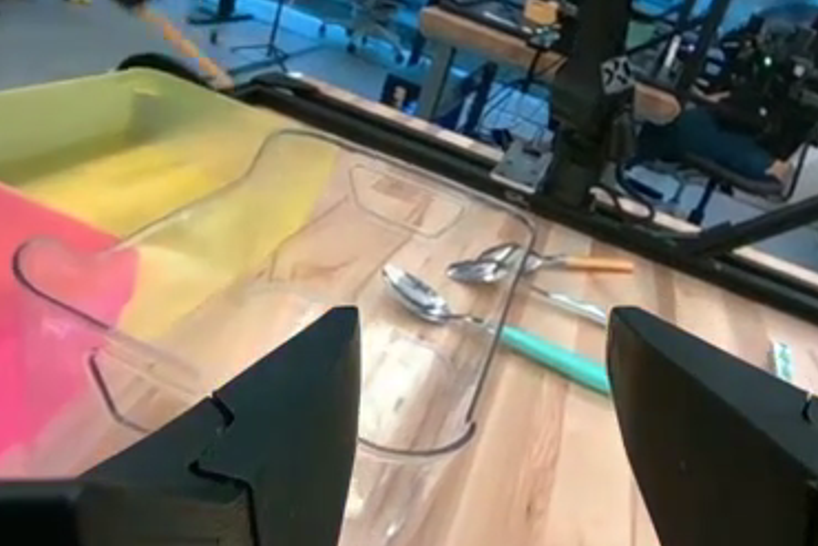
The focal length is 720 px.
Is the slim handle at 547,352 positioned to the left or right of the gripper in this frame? Right.
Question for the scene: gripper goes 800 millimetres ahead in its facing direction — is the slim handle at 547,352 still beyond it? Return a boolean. False
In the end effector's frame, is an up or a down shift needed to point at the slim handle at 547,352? Down.
